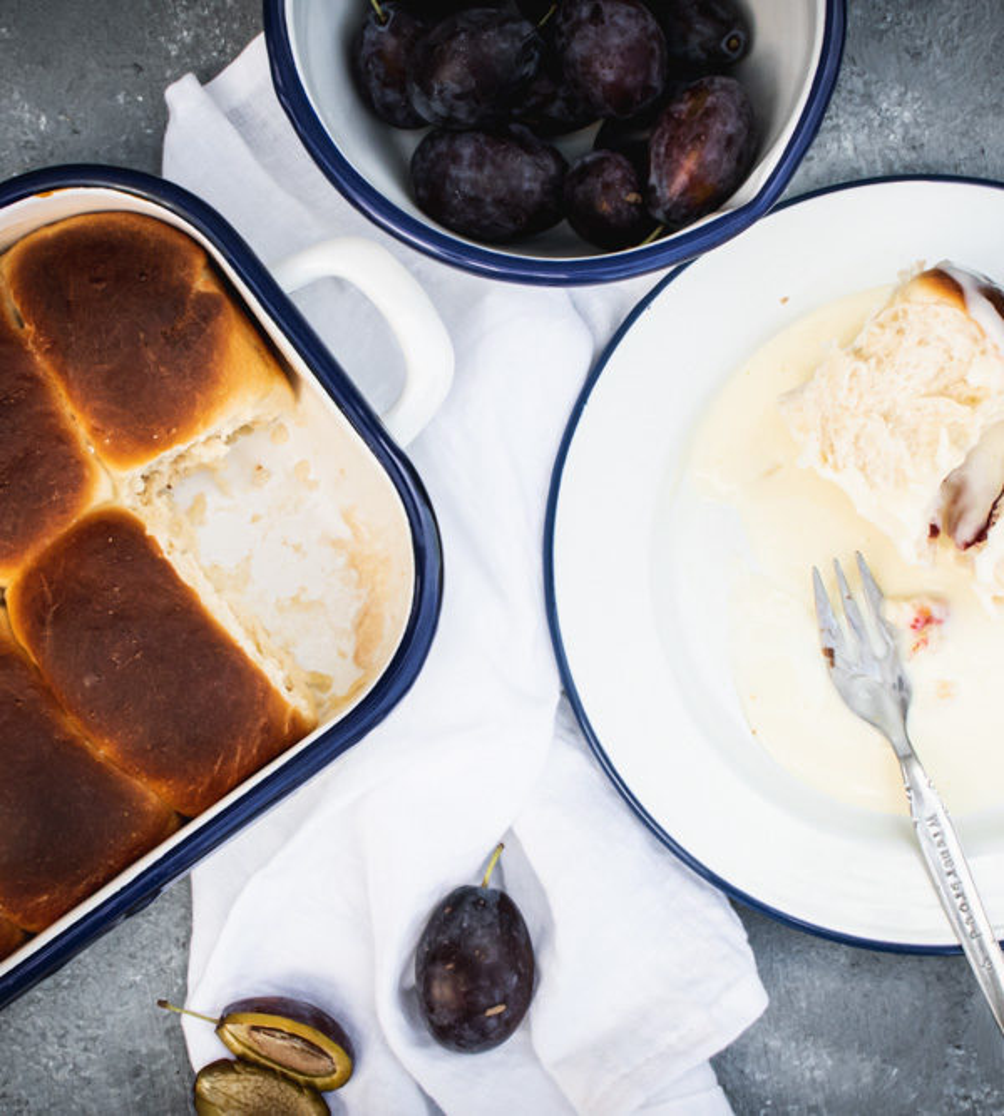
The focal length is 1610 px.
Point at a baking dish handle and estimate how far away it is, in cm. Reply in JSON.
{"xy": [397, 315], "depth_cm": 40.5}
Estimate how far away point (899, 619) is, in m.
0.458
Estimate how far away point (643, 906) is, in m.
0.465
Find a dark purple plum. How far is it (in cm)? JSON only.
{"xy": [474, 969], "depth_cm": 45.0}
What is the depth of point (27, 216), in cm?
42.2
